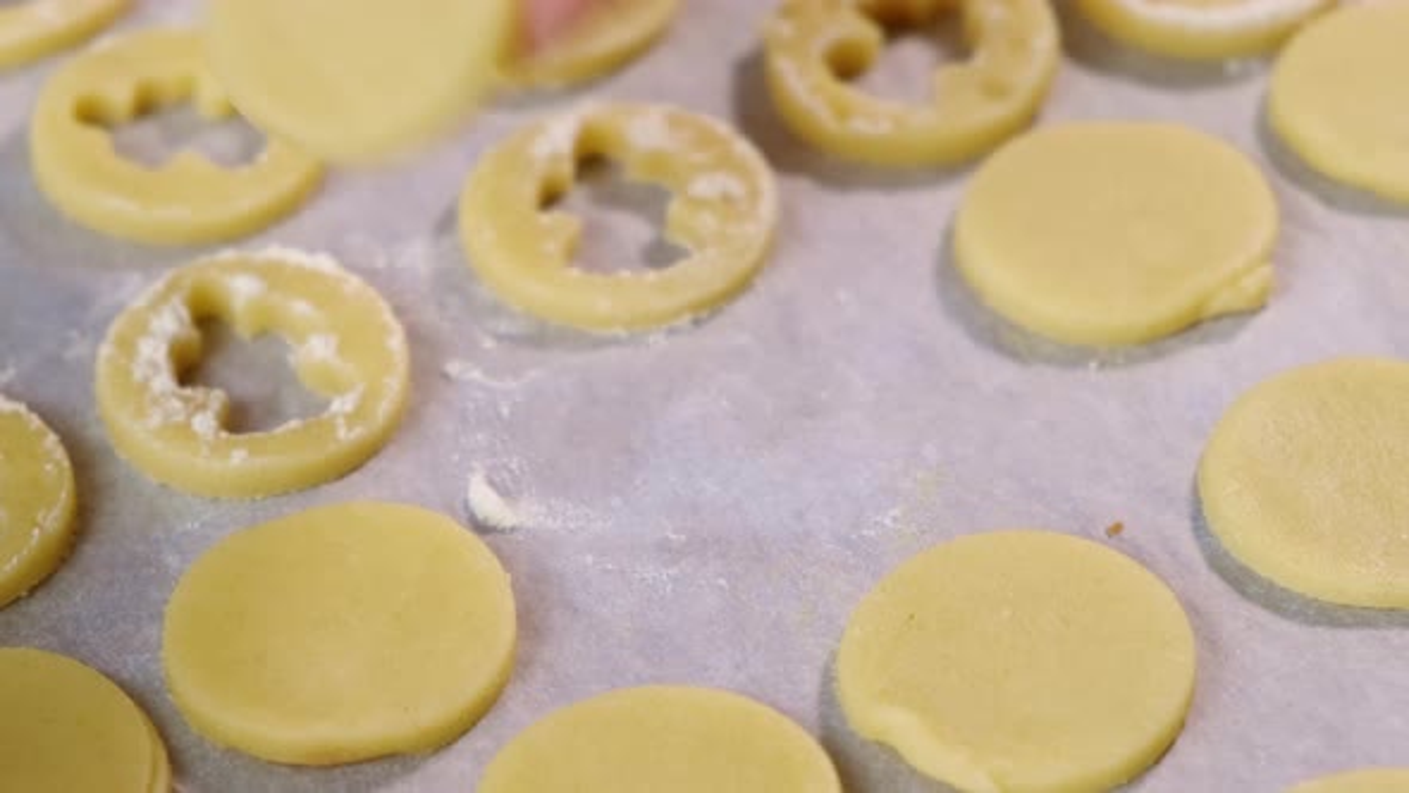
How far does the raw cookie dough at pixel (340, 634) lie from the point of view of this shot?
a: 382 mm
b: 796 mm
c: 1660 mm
a
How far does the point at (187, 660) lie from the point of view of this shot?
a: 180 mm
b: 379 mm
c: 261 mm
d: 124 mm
b
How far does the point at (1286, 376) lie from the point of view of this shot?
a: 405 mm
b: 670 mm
a
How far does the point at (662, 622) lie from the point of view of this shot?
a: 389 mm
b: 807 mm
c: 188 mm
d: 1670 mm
a
